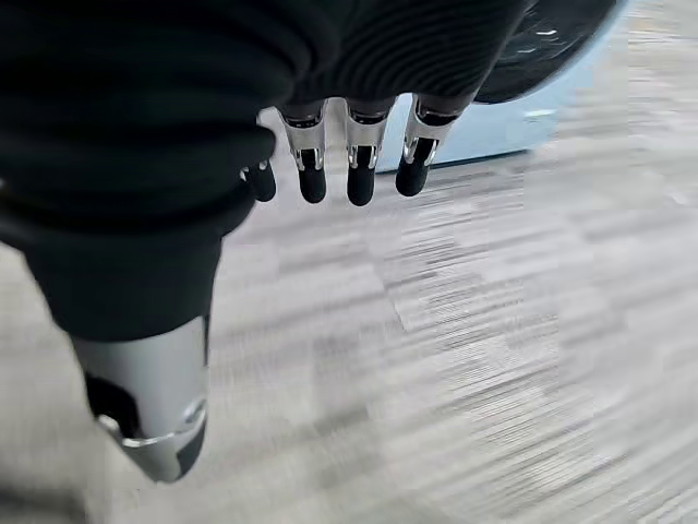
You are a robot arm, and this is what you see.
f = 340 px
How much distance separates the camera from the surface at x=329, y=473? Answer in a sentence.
Seen from the camera, the surface at x=329, y=473 lies at a depth of 546 mm.
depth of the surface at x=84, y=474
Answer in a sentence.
Looking through the camera, the surface at x=84, y=474 is about 541 mm away.
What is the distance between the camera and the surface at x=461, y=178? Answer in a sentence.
The camera sees the surface at x=461, y=178 at a depth of 939 mm.
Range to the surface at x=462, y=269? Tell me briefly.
The camera depth at the surface at x=462, y=269 is 770 mm.
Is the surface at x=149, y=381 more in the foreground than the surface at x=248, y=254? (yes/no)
Yes
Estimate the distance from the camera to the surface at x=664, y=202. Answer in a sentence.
Looking through the camera, the surface at x=664, y=202 is about 923 mm away.
